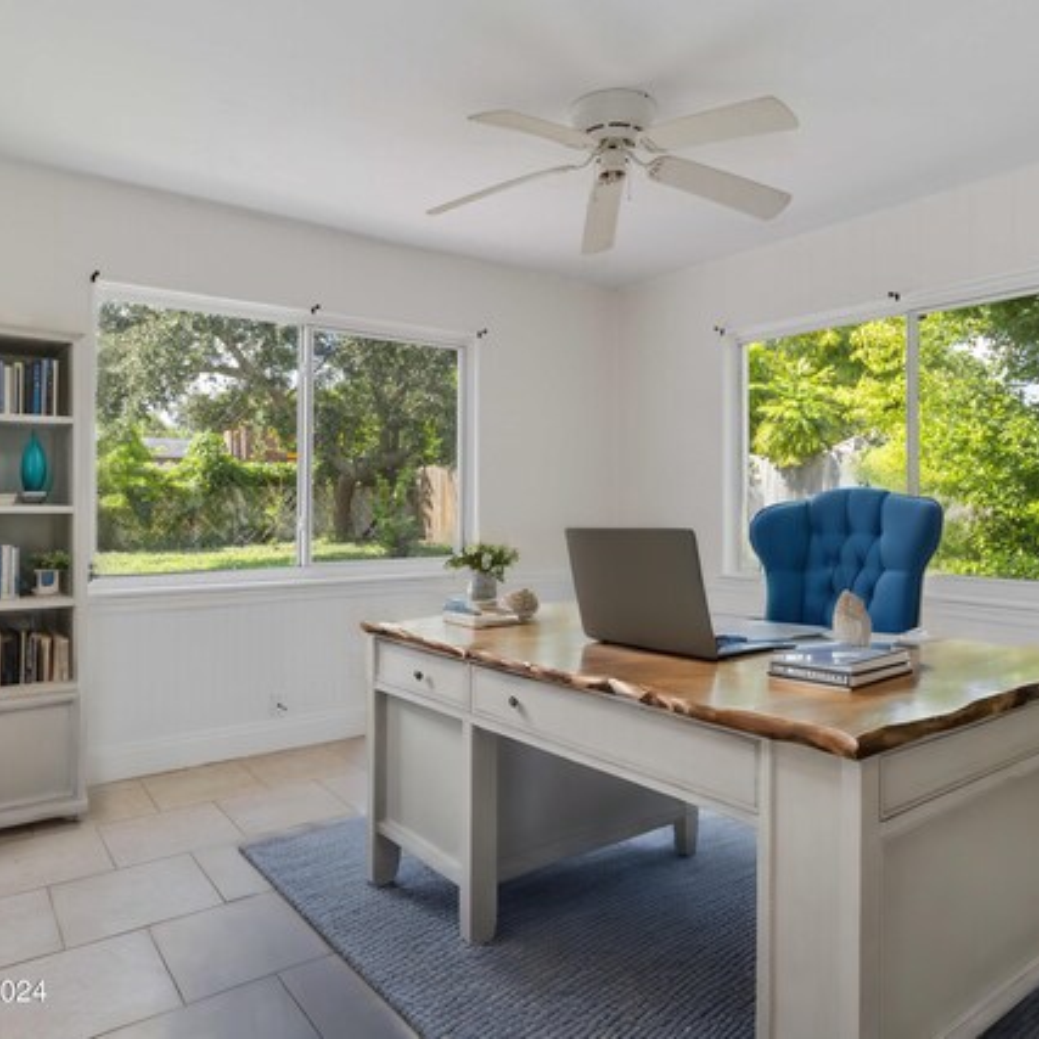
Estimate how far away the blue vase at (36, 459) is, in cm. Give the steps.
Edge pixels: (35, 432), (35, 494)
Actual size ≈ 23.0 cm
Size in pixels = 494 - 432 = 62 px
Focal length ≈ 840 px
Depth = focal length * actual size / size in pixels = 840 * 23.0 / 62 = 311.6 cm
